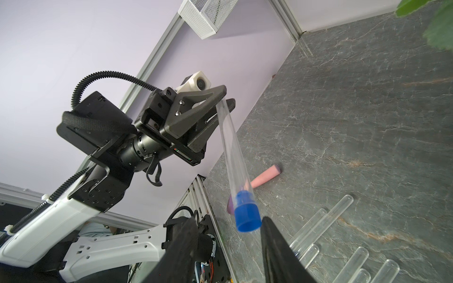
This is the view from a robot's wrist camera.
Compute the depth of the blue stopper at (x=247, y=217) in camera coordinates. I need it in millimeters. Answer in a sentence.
The camera sees the blue stopper at (x=247, y=217) at a depth of 88 mm.
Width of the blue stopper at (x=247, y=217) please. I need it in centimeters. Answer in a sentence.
A grasp on the blue stopper at (x=247, y=217) requires a jaw opening of about 1.4 cm.
